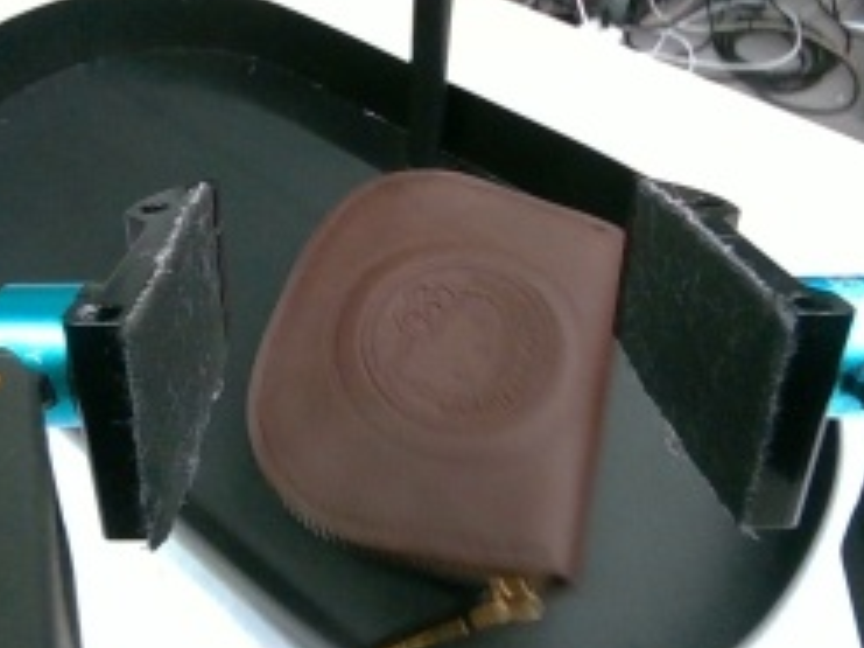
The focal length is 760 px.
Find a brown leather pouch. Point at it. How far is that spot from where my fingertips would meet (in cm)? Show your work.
Where the fingertips would meet: at (422, 338), depth: about 11.2 cm
Brown leather pouch: at (432, 359), depth: about 17.6 cm
Forward = object depth - fingertip depth = 17.6 - 11.2 = 6.4 cm
Right of the fingertips: about 0.7 cm
Down from the fingertips: about 0.9 cm
Total distance = sqrt(forward^2 + right^2 + down^2) = sqrt(6.4^2 + 0.7^2 + 0.9^2) = 6.5 cm
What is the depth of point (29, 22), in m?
0.276
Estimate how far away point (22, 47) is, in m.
0.278
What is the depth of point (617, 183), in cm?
21.3
